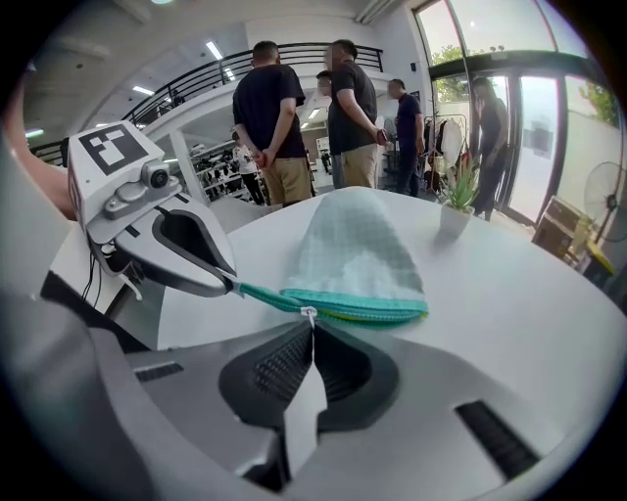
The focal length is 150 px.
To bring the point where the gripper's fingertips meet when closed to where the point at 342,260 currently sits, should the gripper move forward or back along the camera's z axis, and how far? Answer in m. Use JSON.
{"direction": "forward", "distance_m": 0.049}

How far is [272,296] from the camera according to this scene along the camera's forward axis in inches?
4.73

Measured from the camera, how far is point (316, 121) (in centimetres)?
401.2

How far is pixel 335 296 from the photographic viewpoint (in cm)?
11.6

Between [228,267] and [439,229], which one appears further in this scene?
[439,229]

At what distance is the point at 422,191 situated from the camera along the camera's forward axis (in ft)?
7.810

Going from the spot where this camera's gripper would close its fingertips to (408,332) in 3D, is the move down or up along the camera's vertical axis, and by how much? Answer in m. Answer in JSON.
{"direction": "down", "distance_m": 0.024}

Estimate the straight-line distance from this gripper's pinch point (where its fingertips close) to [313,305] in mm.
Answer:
15

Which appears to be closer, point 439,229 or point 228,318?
point 228,318

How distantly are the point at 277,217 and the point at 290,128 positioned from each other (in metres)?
0.666

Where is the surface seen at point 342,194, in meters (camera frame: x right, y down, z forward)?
(0.040, -0.074, 0.199)

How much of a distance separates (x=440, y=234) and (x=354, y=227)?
0.568 feet

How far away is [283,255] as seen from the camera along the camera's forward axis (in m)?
0.234

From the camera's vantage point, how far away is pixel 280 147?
744mm

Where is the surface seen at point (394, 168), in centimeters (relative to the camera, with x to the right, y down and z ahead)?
(143.9, -139.9, 227.2)

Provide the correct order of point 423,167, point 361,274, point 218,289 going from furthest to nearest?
point 423,167
point 361,274
point 218,289

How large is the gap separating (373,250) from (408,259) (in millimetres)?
36

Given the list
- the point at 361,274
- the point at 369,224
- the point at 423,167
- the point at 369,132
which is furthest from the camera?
the point at 423,167

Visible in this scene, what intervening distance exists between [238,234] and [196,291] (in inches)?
10.03

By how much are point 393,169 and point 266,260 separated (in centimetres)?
291.5

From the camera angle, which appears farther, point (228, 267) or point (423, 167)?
point (423, 167)

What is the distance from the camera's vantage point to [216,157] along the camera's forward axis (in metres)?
2.723

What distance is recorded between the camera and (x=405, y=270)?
0.129 meters

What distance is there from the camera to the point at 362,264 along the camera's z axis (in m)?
0.144

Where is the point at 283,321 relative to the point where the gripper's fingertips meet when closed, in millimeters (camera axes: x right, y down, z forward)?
(-24, 23, 33)

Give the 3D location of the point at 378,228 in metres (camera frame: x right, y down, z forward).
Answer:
(0.073, -0.021, 0.158)

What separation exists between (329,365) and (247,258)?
211 millimetres
